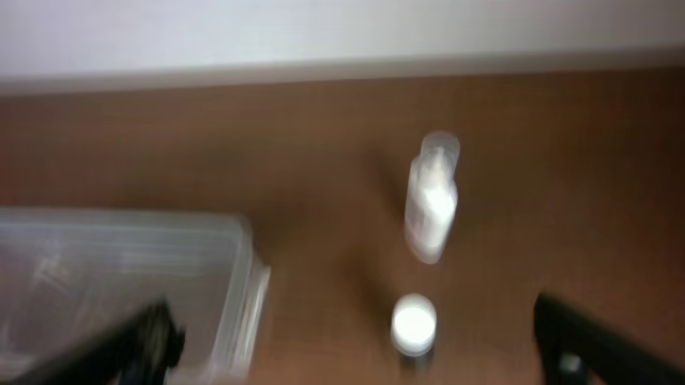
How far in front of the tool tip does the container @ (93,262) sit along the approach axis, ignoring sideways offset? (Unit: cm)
26.6 cm.
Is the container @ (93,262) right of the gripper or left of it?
Left.
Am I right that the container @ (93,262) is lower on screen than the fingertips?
No.
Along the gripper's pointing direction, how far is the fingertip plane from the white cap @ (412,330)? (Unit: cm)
10.1 cm.
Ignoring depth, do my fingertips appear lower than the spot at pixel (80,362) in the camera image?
No.
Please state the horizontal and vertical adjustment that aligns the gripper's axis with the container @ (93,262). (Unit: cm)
Left 29.6 cm / down 17.8 cm.
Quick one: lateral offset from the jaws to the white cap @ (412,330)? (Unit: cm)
Right 4.8 cm.
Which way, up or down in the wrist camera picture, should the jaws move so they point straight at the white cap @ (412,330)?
Down.
